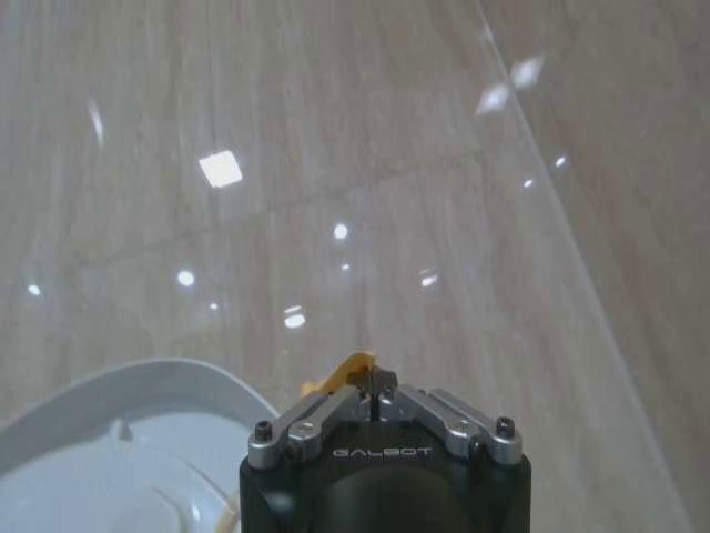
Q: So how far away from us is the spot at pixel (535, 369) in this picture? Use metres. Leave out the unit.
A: 0.517
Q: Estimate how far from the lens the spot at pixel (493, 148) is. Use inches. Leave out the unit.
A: 24.4
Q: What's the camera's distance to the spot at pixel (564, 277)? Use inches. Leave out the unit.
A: 21.8
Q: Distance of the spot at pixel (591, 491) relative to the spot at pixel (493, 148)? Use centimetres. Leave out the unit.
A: 41.7
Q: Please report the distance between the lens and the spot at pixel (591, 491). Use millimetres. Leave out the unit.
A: 473
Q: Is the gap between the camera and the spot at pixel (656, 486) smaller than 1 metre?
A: Yes
